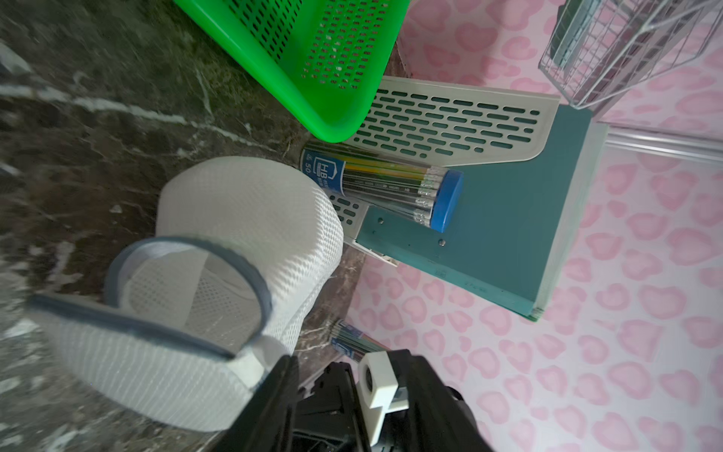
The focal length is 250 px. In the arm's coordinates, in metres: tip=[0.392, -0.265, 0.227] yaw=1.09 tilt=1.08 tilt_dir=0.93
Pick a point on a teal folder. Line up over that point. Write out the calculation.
Teal folder: pixel (505, 239)
Where the gripper would land: (92, 217)
Error right in the picture ≈ 0.251 m
Error up in the picture ≈ -0.087 m
Picture right, in the arm's axes = (cos(yaw), sin(yaw)) = (cos(1.09), sin(1.09)) = (0.462, 0.887)
Picture up, in the arm's axes = (-sin(yaw), cos(yaw)) = (-0.887, 0.462)
Move = error right × picture right + error up × picture up = 0.251 × (0.462, 0.887) + (-0.087) × (-0.887, 0.462) = (0.193, 0.182) m
Target = tip + move = (0.392, -0.265) + (0.193, 0.182) = (0.585, -0.083) m
Length of the move = √(0.193² + 0.182²) = 0.265 m
Lined up before the move (within 0.02 m)? 0.265 ≥ 0.02, so no
